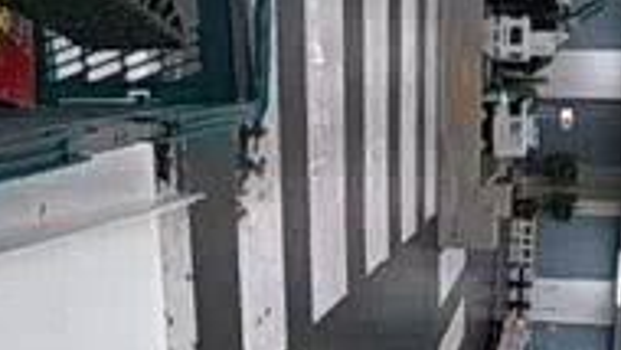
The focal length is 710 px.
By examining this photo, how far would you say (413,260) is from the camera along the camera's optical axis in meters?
5.430

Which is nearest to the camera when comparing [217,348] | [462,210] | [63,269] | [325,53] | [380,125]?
[63,269]

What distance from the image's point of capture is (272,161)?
2843mm

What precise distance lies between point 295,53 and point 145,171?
2.449 m

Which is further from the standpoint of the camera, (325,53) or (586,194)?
(586,194)

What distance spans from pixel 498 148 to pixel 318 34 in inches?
235.23

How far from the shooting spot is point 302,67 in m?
3.139

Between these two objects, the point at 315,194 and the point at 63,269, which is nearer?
the point at 63,269

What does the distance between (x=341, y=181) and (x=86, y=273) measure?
310.8 centimetres

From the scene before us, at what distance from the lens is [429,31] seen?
586.9cm

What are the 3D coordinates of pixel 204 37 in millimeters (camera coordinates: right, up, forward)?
(-62, 84, 470)

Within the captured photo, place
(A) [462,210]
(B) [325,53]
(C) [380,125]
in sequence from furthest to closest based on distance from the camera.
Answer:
(A) [462,210]
(C) [380,125]
(B) [325,53]

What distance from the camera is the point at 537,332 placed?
11.822 meters

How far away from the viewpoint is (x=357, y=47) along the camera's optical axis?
12.817 feet

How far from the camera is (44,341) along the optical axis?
0.519 meters

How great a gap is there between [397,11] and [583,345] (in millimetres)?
8800

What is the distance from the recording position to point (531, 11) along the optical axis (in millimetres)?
8864

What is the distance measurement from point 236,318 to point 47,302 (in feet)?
6.765

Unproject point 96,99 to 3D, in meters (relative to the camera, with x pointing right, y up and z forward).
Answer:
(-0.134, 0.047, 0.499)

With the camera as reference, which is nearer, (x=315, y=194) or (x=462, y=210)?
(x=315, y=194)

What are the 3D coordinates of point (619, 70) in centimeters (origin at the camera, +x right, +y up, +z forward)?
(512.1, 178.8, 1131.3)

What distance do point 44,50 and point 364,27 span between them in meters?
3.639

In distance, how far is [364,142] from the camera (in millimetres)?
4081
